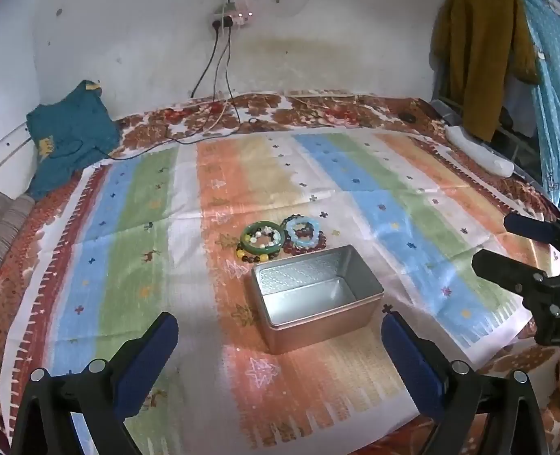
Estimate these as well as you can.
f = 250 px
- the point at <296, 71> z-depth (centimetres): 100.7
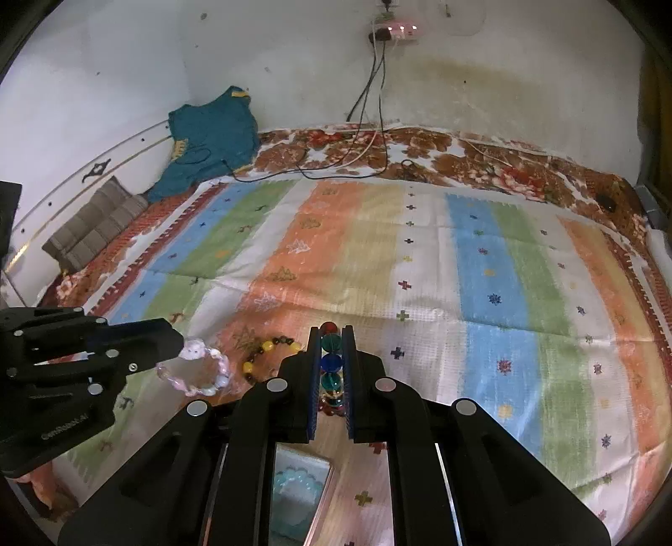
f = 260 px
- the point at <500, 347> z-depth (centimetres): 27.0
